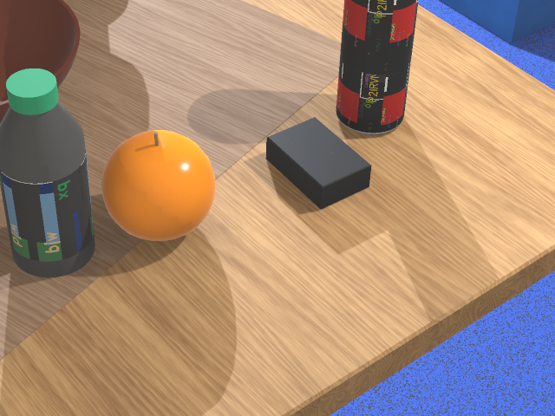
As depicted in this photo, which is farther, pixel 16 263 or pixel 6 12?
pixel 6 12

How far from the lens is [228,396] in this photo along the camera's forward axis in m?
0.720

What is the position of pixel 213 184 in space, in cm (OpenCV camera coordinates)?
(-4.3, -1.6, 80.0)

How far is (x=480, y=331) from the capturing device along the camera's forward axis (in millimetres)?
1685

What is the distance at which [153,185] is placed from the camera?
0.770 metres

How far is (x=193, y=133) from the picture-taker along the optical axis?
90.8 cm

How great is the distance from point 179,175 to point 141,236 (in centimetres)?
5.2

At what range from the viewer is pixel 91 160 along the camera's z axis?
88.0 cm

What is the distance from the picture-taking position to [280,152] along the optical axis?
864 millimetres

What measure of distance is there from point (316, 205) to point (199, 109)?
142 millimetres

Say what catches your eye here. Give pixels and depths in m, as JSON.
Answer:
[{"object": "bottle", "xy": [44, 178], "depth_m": 0.733}]

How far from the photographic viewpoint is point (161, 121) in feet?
3.009

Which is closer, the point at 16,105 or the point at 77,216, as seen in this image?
the point at 16,105

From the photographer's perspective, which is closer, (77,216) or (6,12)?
(77,216)

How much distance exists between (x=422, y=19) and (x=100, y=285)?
409 millimetres

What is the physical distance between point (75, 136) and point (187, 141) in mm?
87

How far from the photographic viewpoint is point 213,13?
1.032 m

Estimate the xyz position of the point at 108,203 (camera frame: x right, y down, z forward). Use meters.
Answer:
(-0.112, -0.003, 0.790)
